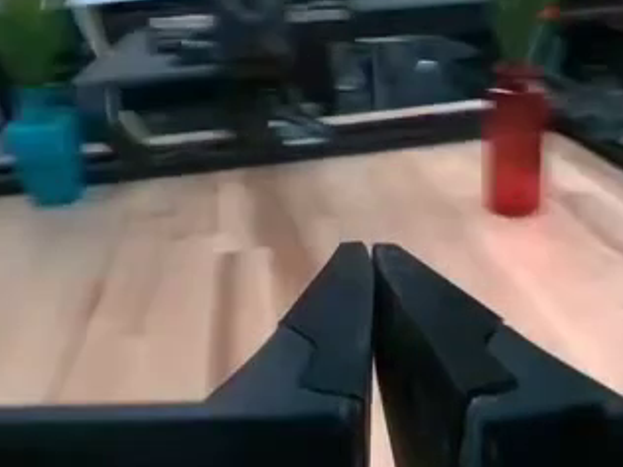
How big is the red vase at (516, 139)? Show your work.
True size ≈ 13.0 cm
Endpoints: (516, 67), (516, 215)
Size in pixels = 215 − 67 = 148 px
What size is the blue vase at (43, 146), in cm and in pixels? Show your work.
True size ≈ 12.7 cm
Endpoints: (39, 87), (47, 205)
Size in pixels = √((47 − 39)² + (205 − 87)²) = 118 px
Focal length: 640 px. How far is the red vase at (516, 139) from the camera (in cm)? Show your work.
Depth = focal length × true size ÷ size in pixels = 640 × 13.0 ÷ 148 = 56.2 cm
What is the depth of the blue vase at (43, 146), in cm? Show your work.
Depth = focal length × true size ÷ size in pixels = 640 × 12.7 ÷ 118 = 68.9 cm
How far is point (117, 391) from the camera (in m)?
0.39
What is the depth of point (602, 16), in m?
2.35
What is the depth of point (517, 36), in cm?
53.3
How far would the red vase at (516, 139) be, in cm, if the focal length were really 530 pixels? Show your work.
Depth = focal length × true size ÷ size in pixels = 530 × 13.0 ÷ 148 = 46.6 cm
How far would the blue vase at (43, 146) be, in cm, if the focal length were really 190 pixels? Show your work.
Depth = focal length × true size ÷ size in pixels = 190 × 12.7 ÷ 118 = 20.4 cm
